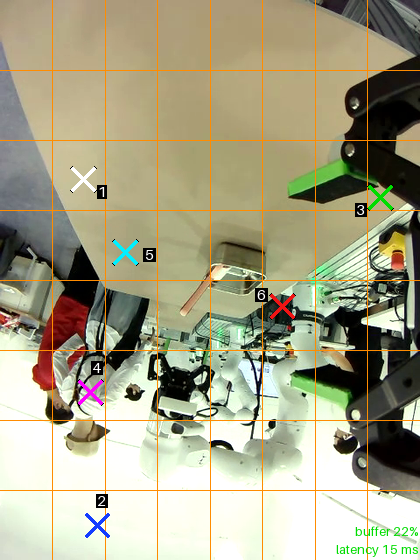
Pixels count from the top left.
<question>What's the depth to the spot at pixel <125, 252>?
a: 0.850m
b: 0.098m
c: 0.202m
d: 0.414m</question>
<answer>a: 0.850m</answer>
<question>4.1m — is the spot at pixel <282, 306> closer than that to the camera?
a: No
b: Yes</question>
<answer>b: Yes</answer>
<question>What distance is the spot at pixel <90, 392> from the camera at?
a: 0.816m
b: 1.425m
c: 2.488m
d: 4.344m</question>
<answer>b: 1.425m</answer>
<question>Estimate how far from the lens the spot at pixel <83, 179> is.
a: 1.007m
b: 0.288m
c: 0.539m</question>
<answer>c: 0.539m</answer>
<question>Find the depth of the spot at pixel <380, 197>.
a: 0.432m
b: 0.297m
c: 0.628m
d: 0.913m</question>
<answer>a: 0.432m</answer>
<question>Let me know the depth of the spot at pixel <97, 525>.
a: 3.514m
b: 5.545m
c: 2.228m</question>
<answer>a: 3.514m</answer>
